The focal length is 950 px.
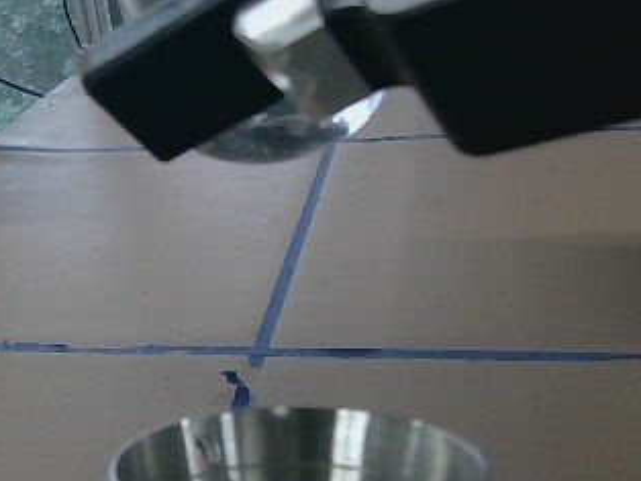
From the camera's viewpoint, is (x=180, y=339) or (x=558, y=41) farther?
(x=180, y=339)

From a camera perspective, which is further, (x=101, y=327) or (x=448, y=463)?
(x=101, y=327)

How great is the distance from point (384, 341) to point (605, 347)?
0.13 m

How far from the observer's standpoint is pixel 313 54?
11.5cm

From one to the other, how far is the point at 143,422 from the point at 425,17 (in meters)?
0.47

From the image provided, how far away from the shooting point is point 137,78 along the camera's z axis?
0.436 ft

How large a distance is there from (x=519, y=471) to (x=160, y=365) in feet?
0.76

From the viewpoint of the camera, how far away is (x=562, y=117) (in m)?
0.10

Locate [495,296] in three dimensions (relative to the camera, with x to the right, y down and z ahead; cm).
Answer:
(11.5, 3.8, 64.2)

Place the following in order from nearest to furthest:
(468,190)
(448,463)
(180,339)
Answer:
(448,463)
(180,339)
(468,190)

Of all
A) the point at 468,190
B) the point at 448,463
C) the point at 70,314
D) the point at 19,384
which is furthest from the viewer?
the point at 468,190

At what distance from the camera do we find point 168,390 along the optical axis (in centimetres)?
56.1

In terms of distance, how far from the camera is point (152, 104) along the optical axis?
136 mm

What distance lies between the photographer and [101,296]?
26.82 inches

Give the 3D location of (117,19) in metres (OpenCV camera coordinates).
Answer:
(-0.033, -0.036, 0.152)

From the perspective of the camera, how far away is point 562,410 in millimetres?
520

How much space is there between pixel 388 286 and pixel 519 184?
0.686ft

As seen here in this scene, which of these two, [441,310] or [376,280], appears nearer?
[441,310]

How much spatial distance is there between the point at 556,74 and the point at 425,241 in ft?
2.07

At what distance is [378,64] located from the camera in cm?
11.4

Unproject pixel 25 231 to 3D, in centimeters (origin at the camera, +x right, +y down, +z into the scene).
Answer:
(-25.6, -0.9, 80.5)

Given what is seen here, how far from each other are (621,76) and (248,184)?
0.78 meters

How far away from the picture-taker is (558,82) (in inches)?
3.91
